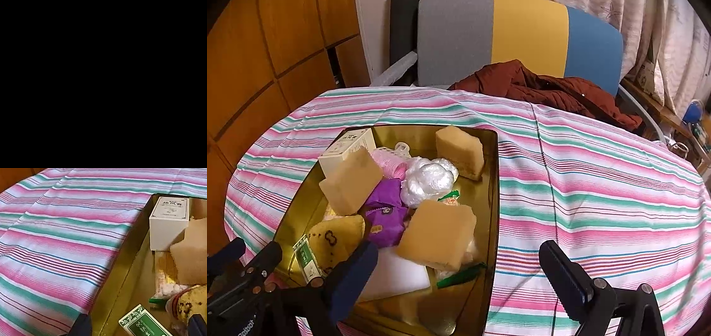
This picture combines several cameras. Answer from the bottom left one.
Query: How much distance separates the camera from the spot at pixel x=71, y=236?
Result: 14.2 inches.
Query: From where this photo was taken, how far away is the spot at pixel x=52, y=209?
Result: 17.6 inches.
Query: What's the z-distance of the spot at pixel x=36, y=209 from the camera?
Result: 18.4 inches.
